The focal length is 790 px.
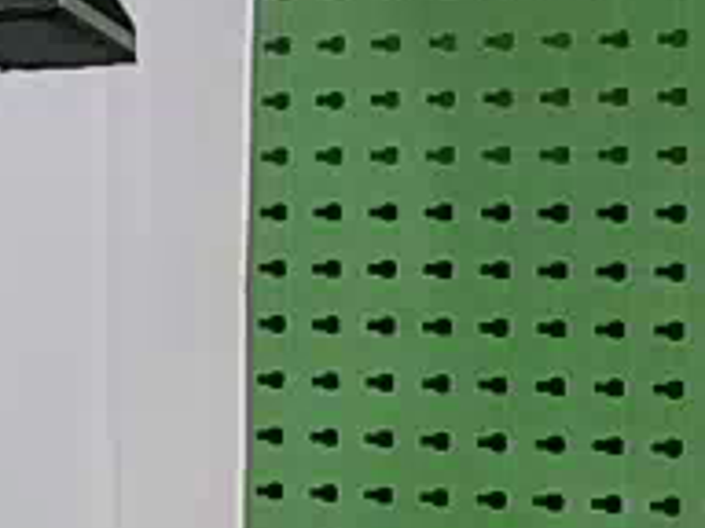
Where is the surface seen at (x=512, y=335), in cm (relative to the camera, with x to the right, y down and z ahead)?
(14.3, 6.4, 69.4)

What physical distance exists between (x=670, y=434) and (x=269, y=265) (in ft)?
1.320

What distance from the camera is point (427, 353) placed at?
748mm

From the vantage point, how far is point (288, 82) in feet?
2.506

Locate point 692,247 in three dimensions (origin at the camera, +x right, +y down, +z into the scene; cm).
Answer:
(29.2, -1.6, 64.7)

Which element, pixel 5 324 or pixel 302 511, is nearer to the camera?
pixel 5 324

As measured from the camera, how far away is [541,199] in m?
0.689

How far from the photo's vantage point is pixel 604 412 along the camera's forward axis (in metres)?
0.702

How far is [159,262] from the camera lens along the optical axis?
2.415 ft

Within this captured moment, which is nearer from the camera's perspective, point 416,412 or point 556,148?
point 556,148

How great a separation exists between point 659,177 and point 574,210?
78 millimetres

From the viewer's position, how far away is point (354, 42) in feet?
2.456

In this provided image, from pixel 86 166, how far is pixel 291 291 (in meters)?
0.196

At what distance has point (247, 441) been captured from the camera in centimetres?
80.2

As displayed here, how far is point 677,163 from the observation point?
2.159ft

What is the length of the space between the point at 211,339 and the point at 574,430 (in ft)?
1.133

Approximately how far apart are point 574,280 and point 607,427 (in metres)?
0.145

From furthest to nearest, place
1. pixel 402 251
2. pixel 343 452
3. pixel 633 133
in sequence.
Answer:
pixel 343 452
pixel 402 251
pixel 633 133

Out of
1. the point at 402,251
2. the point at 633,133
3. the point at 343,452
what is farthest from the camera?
the point at 343,452

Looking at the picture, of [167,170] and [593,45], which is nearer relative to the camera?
[593,45]

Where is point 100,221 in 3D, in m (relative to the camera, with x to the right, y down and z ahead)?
(-0.201, -0.033, 0.704)

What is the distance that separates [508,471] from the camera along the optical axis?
73.0 cm

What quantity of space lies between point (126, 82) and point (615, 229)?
0.435m
